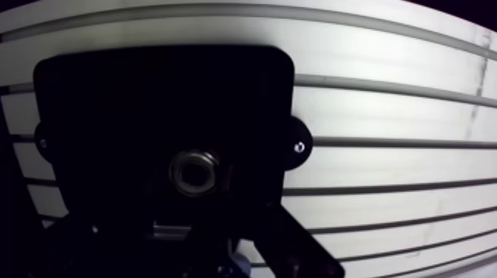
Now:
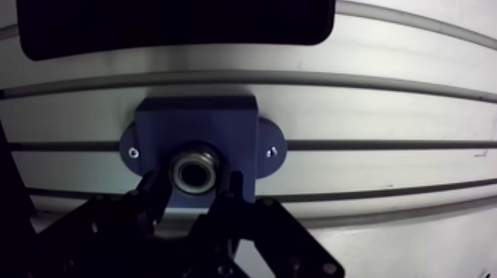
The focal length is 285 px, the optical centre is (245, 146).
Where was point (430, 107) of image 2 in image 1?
[361, 238]
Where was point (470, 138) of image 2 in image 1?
[401, 248]
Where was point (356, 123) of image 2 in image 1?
hidden
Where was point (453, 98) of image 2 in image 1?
[383, 229]
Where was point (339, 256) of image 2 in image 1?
out of view
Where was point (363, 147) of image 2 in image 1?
hidden
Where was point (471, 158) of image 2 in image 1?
[404, 259]
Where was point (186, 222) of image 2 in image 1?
out of view
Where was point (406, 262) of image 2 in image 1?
out of view
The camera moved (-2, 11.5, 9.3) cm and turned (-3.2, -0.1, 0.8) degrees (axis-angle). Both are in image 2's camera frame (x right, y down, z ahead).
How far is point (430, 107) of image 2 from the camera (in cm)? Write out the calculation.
Match in image 1: (361, 238)
Lens distortion: too large to triangulate
Depth by eye: about 19.2 cm
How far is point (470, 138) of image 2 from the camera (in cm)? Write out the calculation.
Match in image 1: (401, 248)
Lens distortion: too large to triangulate
Depth by eye: about 20.8 cm
